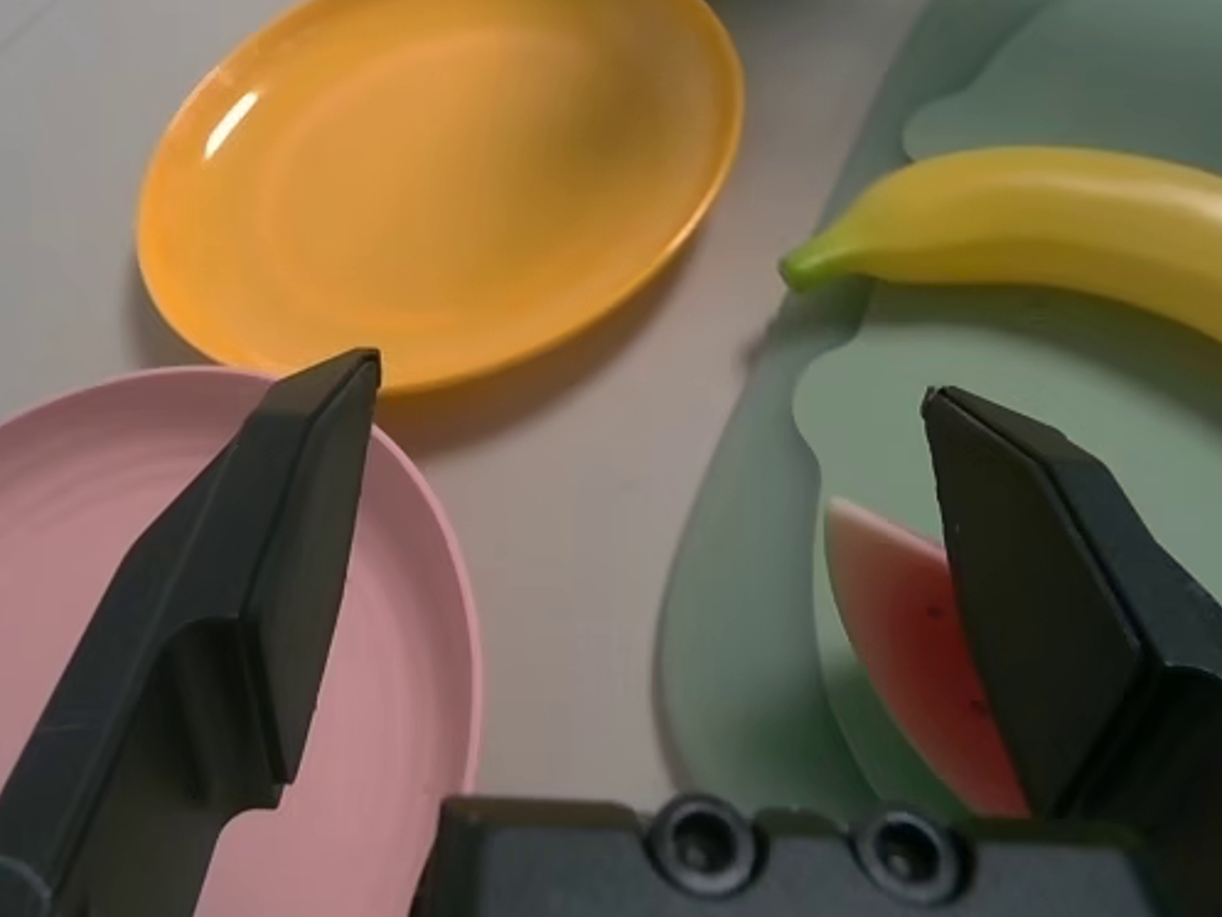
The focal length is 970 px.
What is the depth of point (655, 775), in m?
0.213
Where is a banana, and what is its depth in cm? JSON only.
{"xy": [1215, 254], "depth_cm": 21.2}
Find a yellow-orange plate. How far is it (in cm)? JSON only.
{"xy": [470, 143], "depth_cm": 33.4}
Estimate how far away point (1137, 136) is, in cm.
27.3
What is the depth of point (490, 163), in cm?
32.6
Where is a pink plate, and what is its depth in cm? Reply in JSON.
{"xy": [893, 581], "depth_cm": 14.7}
